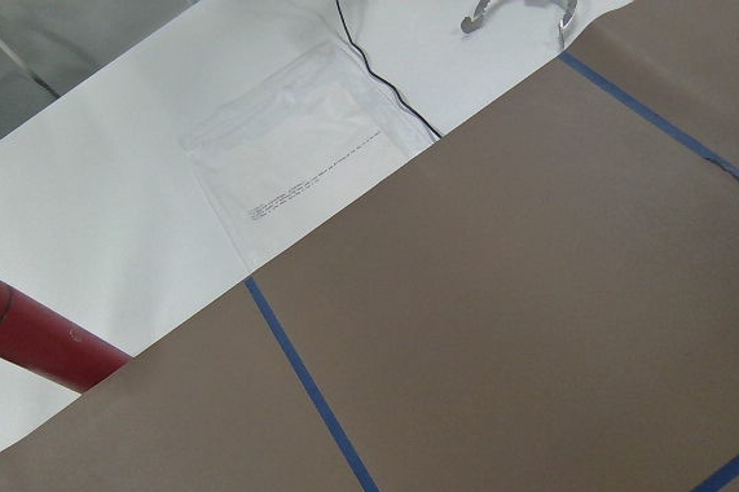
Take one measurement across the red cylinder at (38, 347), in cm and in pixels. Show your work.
True size: about 5.8 cm
Edges: (27, 368), (57, 315)
Apparent size = sqrt((57 - 27)^2 + (368 - 315)^2) = 61 px
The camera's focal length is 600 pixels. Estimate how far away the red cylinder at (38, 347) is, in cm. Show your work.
Distance = focal length * true size / apparent size = 600 * 5.8 / 61 = 57.0 cm
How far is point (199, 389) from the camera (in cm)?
56.1
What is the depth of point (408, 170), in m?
0.61
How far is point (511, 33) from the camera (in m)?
0.81
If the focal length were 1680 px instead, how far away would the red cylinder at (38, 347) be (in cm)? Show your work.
Distance = focal length * true size / apparent size = 1680 * 5.8 / 61 = 159.7 cm
